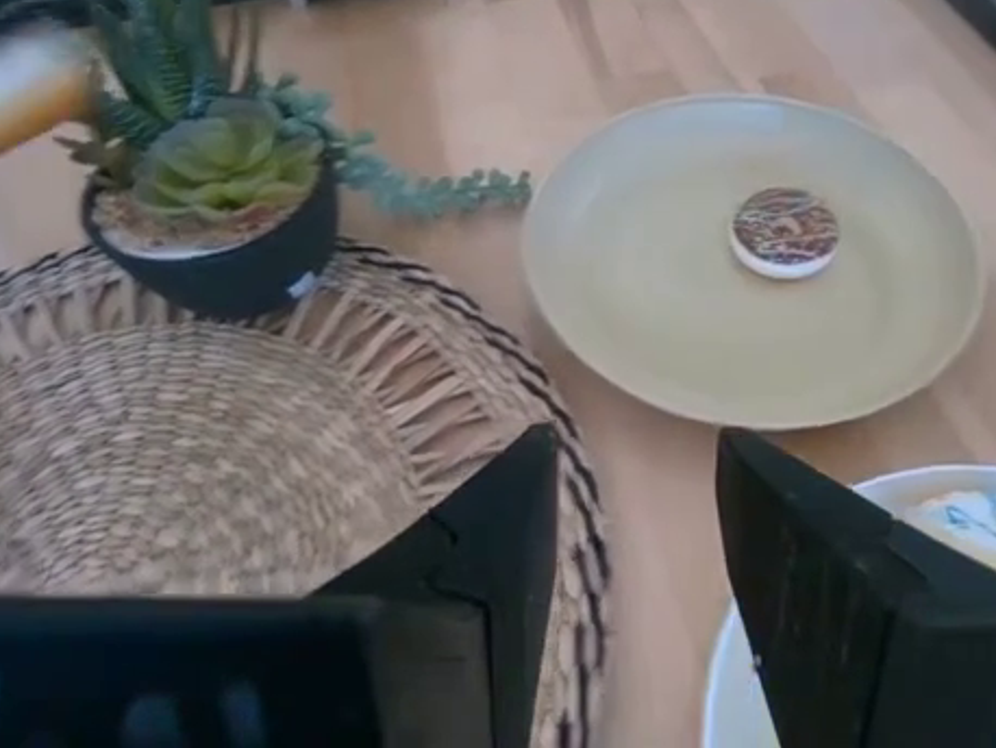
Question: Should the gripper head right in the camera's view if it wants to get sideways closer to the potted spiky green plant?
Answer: No.

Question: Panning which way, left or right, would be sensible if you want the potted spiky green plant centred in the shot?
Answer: Left.

